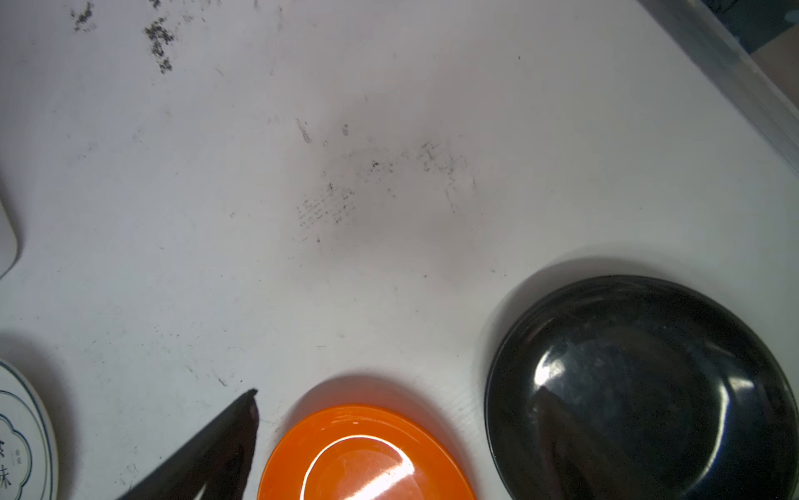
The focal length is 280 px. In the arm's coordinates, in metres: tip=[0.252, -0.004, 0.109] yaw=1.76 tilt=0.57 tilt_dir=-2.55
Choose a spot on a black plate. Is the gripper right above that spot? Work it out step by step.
Black plate: pixel (639, 398)
Going straight down, the gripper lands at: (430, 333)
Gap right in the picture ≈ 0.122 m
Gap up in the picture ≈ -0.029 m
Picture right, in the arm's axes = (cos(yaw), sin(yaw)) = (cos(1.76), sin(1.76)) = (-0.188, 0.982)
Picture up, in the arm's axes = (-sin(yaw), cos(yaw)) = (-0.982, -0.188)
Move = gap right × picture right + gap up × picture up = 0.122 × (-0.188, 0.982) + (-0.029) × (-0.982, -0.188) = (0.006, 0.125) m
Goal = tip + move = (0.252, -0.004) + (0.006, 0.125) = (0.258, 0.121) m
Length of the move = √(0.006² + 0.125²) = 0.125 m
Lined up (within 0.02 m)? 0.125 ≥ 0.02, so no
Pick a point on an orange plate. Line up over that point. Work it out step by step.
Orange plate: pixel (356, 452)
Going straight down, the gripper lands at: (430, 333)
Gap right in the picture ≈ -0.050 m
Gap up in the picture ≈ -0.077 m
Picture right, in the arm's axes = (cos(yaw), sin(yaw)) = (cos(1.76), sin(1.76)) = (-0.188, 0.982)
Picture up, in the arm's axes = (-sin(yaw), cos(yaw)) = (-0.982, -0.188)
Move = gap right × picture right + gap up × picture up = -0.050 × (-0.188, 0.982) + (-0.077) × (-0.982, -0.188) = (0.085, -0.035) m
Goal = tip + move = (0.252, -0.004) + (0.085, -0.035) = (0.337, -0.039) m
Length of the move = √(0.085² + (-0.035)²) = 0.092 m
Lined up before moving (within 0.02 m)? 0.092 ≥ 0.02, so no
